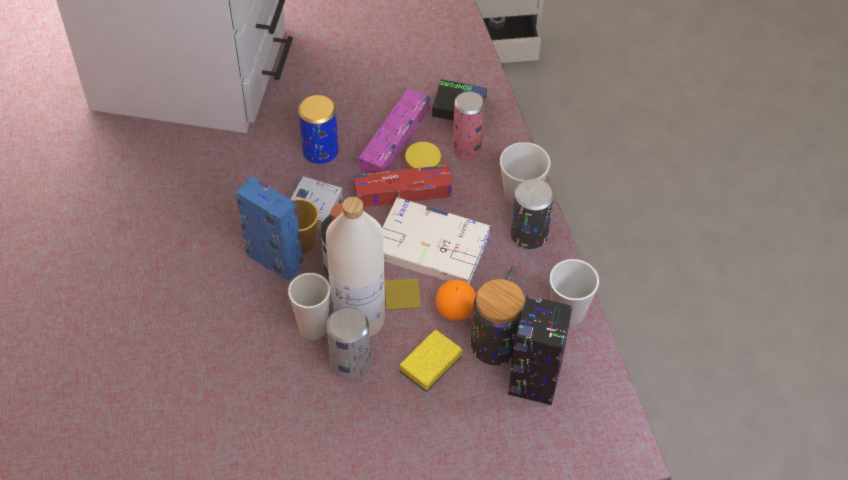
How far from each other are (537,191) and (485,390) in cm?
34.7

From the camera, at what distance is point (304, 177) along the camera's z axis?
2.323m

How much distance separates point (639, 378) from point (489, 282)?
2.874ft

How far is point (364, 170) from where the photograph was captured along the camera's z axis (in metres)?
2.363

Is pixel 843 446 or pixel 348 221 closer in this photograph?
pixel 348 221

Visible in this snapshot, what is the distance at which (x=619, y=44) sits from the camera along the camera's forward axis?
3.398 m

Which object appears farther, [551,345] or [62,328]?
[62,328]

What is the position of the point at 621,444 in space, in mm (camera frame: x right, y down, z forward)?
(311, 322, 2058)

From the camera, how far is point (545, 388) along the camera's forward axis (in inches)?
81.03

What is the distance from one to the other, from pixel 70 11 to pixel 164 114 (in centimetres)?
27.2

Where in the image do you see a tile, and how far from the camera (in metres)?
(402,294), 2.214 metres

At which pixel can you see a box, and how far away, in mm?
(539, 349), 1970 mm

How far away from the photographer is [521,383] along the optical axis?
2066 millimetres

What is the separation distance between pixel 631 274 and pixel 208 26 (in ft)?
4.012

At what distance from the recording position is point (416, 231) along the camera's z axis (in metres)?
2.263

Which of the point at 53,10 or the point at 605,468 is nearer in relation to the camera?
the point at 605,468

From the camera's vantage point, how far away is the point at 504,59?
3328 mm

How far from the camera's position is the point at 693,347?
287.0 cm

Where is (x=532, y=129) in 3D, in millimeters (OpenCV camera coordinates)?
(268, -273, 3228)
